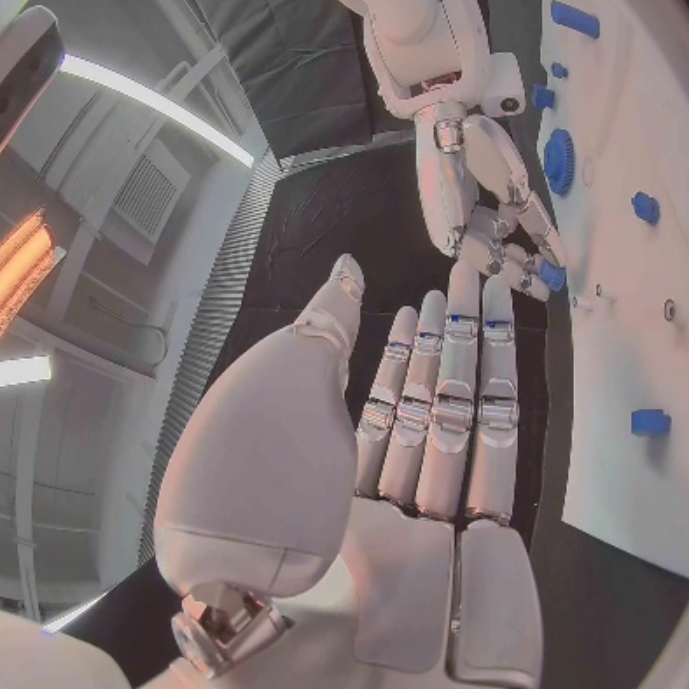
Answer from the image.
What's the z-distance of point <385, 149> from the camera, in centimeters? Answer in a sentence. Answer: The camera sees point <385, 149> at a depth of 104.2 centimeters.
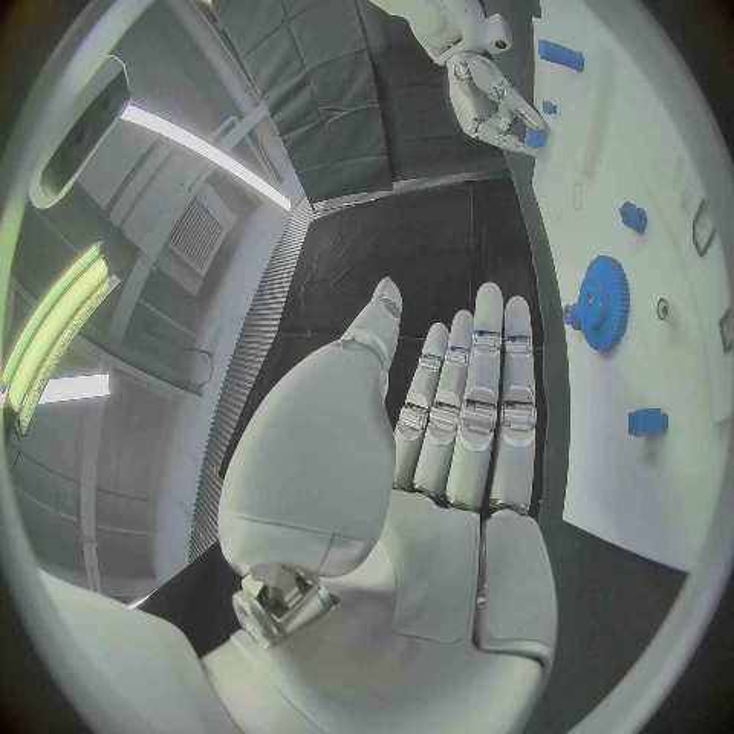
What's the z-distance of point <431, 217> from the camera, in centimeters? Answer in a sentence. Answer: The camera sees point <431, 217> at a depth of 88.1 centimeters.
